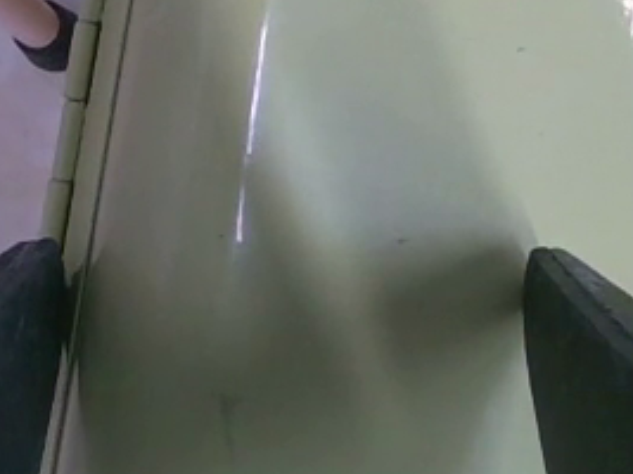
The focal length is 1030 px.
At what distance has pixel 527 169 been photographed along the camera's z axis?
148 millimetres

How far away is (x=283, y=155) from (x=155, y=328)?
0.092 feet

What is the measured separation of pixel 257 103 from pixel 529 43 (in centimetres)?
4.1

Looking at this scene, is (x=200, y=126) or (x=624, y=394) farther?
(x=200, y=126)

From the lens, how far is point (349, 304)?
0.140 metres

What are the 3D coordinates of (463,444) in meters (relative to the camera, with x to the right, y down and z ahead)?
(0.021, 0.029, 0.148)

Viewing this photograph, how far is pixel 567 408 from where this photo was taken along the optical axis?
12.6cm

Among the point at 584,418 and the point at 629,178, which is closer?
the point at 584,418

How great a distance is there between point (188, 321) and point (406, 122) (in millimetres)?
40

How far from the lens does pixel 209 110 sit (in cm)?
13.2

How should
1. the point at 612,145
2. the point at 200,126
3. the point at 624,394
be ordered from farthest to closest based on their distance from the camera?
1. the point at 612,145
2. the point at 200,126
3. the point at 624,394

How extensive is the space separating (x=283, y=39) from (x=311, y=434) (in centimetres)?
5.3

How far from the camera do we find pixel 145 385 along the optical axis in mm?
135

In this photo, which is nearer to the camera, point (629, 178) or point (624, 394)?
point (624, 394)

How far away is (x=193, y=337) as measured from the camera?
135 mm

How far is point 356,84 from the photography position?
13.7 cm

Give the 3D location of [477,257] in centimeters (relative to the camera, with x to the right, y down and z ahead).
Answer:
(2.3, 0.3, 14.6)

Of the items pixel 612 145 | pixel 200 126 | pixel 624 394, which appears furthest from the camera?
pixel 612 145

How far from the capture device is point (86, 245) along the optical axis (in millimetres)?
140

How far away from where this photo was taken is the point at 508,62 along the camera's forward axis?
14.4 centimetres

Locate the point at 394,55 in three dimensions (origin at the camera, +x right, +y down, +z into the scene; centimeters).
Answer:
(1.1, -2.5, 13.9)
